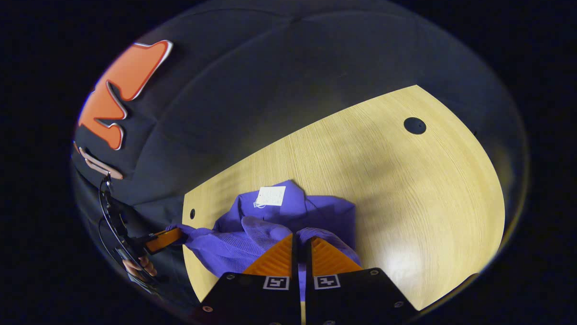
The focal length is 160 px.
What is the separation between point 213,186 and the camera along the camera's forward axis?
53.6cm

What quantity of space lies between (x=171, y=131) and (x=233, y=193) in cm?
28.4

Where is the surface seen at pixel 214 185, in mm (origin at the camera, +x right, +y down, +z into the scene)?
(-282, 98, 532)

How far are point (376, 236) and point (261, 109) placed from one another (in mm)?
360

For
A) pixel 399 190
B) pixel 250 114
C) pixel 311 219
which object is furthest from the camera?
pixel 250 114

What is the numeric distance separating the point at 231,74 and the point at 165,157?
33.4 centimetres

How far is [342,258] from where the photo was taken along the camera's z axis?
3.27 inches

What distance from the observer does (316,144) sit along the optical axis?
0.38 metres

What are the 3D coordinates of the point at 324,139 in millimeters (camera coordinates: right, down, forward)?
(91, -67, 374)

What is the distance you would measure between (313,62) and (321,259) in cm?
30.9

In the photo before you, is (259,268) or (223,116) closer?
(259,268)

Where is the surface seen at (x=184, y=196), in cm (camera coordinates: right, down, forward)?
(-54.7, 19.1, 65.2)

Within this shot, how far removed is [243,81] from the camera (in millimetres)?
225

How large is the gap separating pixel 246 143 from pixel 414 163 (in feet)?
1.37

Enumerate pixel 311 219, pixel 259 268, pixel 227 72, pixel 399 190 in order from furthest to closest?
1. pixel 311 219
2. pixel 399 190
3. pixel 227 72
4. pixel 259 268

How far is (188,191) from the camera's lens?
615 millimetres

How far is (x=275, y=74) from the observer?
23.0 cm

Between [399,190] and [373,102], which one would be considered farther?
[373,102]

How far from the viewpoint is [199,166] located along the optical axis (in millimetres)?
457

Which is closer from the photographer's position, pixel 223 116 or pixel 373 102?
pixel 223 116

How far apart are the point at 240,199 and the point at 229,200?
0.07 meters

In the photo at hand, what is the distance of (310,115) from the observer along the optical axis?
0.38 meters

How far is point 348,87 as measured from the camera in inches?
11.60
